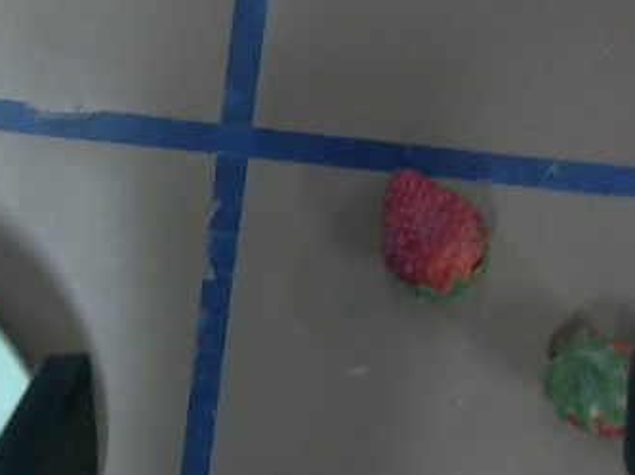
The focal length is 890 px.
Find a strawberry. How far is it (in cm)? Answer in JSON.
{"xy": [433, 224], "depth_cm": 25.7}
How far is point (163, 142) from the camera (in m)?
0.27
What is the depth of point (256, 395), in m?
0.30
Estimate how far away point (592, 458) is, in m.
0.31
